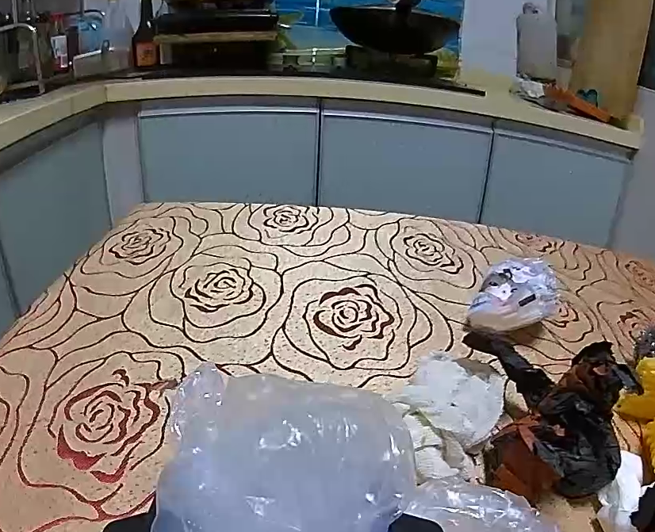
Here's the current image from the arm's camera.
The camera sees the spot at (230, 268) at a depth of 15 inches.
The distance between the lens and the spot at (248, 40) is 38 inches.
The spot at (587, 422) appears at a camera distance of 7 inches.
From the viewpoint of this photo, the spot at (231, 181) is 39 inches away.
